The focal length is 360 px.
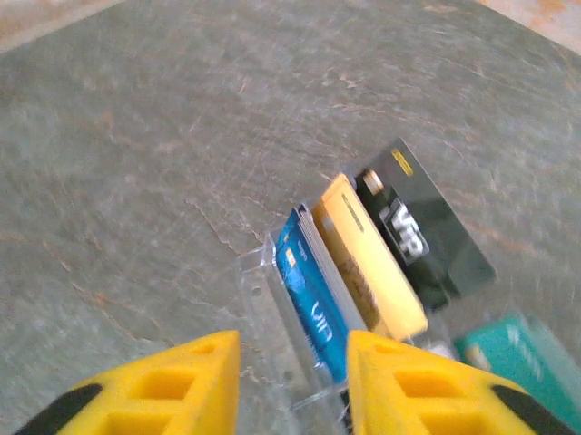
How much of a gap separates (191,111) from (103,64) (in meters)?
0.128

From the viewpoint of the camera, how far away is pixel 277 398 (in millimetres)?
228

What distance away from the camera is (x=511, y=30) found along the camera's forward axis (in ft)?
1.310

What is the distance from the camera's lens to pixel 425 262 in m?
0.171

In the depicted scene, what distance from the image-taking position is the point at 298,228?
206 mm

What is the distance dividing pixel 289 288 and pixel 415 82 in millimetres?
261

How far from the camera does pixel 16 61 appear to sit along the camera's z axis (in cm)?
38.9

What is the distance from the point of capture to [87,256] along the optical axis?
0.277m

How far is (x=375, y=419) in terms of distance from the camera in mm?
66

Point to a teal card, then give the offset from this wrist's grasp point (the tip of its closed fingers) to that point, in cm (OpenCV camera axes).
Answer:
(521,348), offset (8.7, 1.7, 4.2)

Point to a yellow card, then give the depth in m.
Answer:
[373,254], 0.180 m

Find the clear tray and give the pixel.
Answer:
(259, 290)

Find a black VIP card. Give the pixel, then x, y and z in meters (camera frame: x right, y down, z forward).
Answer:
[423, 240], at (0.063, 0.013, 0.173)

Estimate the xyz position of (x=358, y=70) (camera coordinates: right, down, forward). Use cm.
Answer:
(6.7, -15.2, 37.1)

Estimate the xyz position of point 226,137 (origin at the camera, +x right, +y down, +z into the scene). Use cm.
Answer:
(-6.3, -7.2, 33.2)

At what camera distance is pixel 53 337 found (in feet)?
0.816

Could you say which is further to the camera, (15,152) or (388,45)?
(388,45)

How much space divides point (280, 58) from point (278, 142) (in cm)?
11.7

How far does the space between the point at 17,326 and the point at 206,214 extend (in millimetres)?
155

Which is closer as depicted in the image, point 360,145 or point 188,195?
point 188,195

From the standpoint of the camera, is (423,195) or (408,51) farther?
(408,51)

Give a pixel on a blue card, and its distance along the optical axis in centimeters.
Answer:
(313, 304), 20.2 centimeters
